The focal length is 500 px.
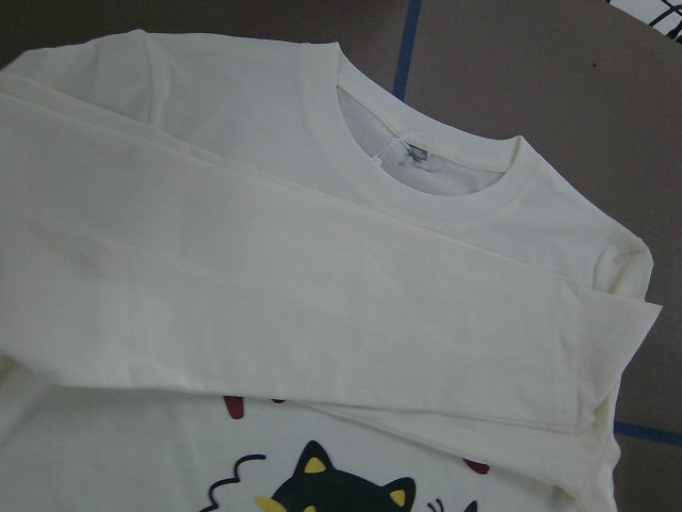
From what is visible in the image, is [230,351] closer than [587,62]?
Yes

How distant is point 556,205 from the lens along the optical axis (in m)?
0.412

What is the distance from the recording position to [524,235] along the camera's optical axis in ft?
1.295

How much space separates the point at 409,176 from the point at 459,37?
0.444 ft

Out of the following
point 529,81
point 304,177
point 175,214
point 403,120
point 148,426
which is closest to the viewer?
point 148,426

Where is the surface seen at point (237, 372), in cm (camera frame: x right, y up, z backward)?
(-6.2, -6.8, -29.6)

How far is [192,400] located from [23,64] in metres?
0.218

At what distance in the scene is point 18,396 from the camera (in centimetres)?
25.8

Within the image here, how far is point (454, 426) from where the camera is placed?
33.9 centimetres

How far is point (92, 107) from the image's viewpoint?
296mm

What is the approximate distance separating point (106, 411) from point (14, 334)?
0.062m

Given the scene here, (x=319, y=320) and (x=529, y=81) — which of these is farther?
(x=529, y=81)

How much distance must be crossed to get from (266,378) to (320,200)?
0.122 metres

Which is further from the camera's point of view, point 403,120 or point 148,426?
point 403,120

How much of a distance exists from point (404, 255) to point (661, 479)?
0.286m

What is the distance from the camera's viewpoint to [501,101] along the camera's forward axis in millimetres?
411

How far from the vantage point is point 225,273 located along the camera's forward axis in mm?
306

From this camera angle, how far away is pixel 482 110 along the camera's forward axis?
0.402m

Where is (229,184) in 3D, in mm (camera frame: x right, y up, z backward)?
(-72, 48, -317)

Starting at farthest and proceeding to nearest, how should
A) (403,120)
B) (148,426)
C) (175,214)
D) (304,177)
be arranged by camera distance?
(403,120)
(304,177)
(175,214)
(148,426)

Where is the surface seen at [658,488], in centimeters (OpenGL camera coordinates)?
(25.6, -18.5, -39.7)

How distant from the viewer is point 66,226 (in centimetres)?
28.0

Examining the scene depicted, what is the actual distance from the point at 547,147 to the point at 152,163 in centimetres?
31.4
